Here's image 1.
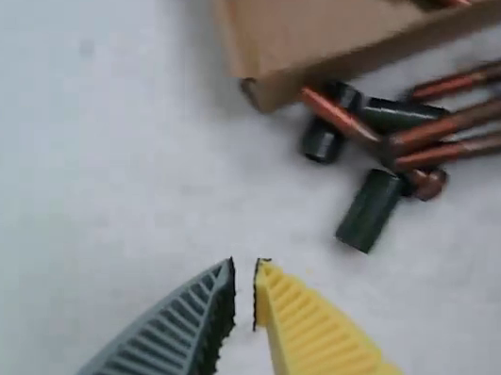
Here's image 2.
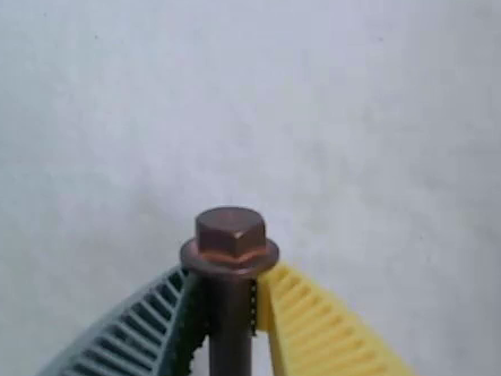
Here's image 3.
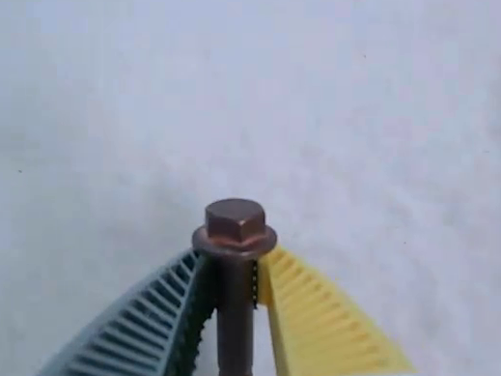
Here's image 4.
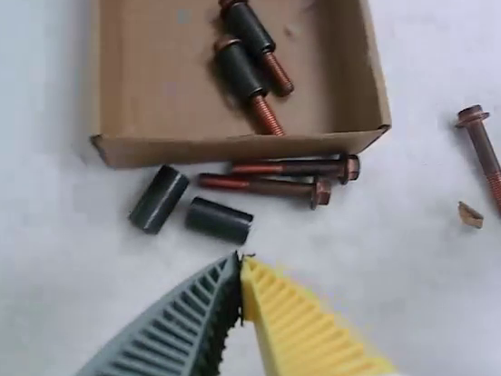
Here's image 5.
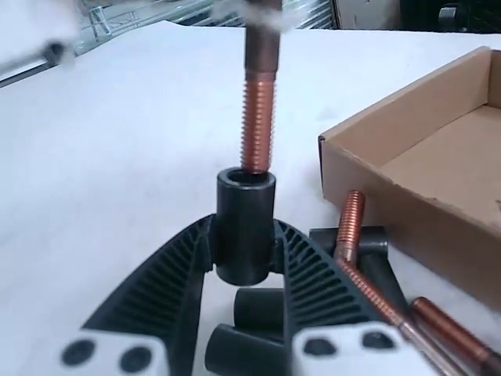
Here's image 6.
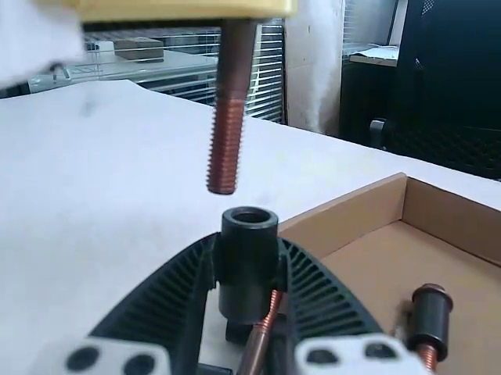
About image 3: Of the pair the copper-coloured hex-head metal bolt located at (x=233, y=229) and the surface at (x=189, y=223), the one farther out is the surface at (x=189, y=223).
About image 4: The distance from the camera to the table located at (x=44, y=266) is 0.233m.
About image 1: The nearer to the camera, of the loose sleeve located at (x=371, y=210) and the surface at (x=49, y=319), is the loose sleeve located at (x=371, y=210).
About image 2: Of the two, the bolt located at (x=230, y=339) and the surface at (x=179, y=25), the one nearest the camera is the bolt located at (x=230, y=339).
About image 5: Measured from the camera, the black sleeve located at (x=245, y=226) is 0.115m away.
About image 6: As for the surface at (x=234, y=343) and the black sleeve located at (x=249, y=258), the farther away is the surface at (x=234, y=343).
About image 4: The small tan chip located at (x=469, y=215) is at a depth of 0.274m.
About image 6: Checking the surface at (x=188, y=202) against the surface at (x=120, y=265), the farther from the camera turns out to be the surface at (x=188, y=202).
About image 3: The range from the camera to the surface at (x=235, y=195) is 0.176m.
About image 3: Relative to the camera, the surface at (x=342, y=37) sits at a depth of 0.195m.
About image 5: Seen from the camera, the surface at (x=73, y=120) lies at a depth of 0.428m.
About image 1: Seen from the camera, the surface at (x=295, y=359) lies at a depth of 0.093m.
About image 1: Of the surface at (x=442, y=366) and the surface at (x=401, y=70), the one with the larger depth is the surface at (x=401, y=70).
